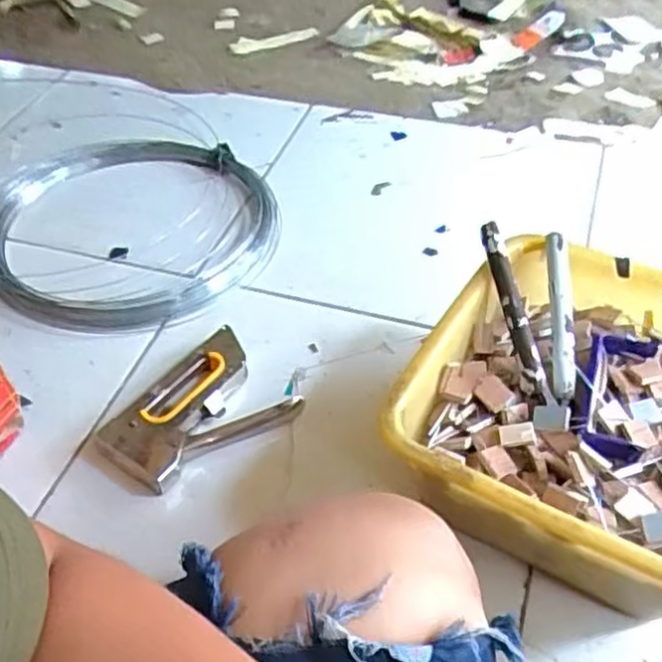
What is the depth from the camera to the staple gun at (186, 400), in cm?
65.6
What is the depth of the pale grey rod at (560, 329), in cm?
58.2
